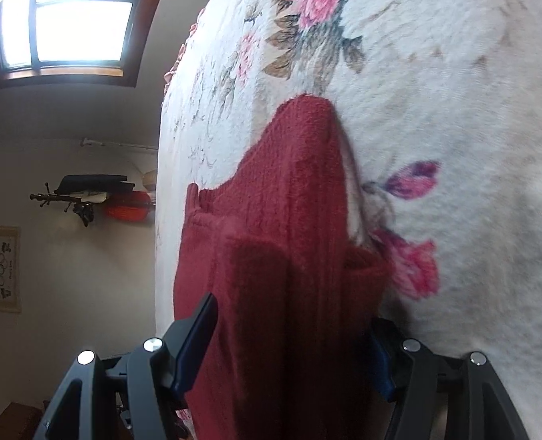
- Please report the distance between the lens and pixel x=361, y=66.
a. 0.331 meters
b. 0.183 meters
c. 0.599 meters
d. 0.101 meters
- d
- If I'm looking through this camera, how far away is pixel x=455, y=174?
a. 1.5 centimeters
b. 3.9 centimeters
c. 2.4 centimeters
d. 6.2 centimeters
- d
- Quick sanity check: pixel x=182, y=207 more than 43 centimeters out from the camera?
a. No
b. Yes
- b
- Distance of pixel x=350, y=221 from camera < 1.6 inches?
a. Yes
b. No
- b
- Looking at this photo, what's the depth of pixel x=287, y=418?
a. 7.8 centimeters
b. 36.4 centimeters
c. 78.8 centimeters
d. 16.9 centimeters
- a
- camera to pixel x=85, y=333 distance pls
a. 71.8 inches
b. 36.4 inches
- a
